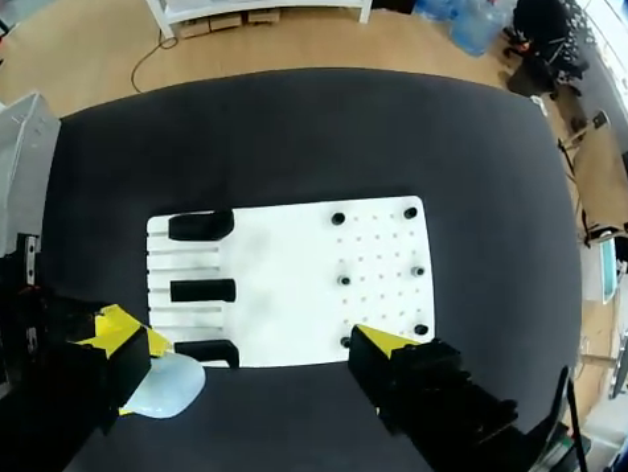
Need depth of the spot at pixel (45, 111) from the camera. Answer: around 22.9 cm
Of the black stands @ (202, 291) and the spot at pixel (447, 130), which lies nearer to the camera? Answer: the black stands @ (202, 291)
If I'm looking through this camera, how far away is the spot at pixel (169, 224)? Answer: around 23.8 cm
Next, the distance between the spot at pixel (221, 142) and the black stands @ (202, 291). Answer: around 16.6 cm
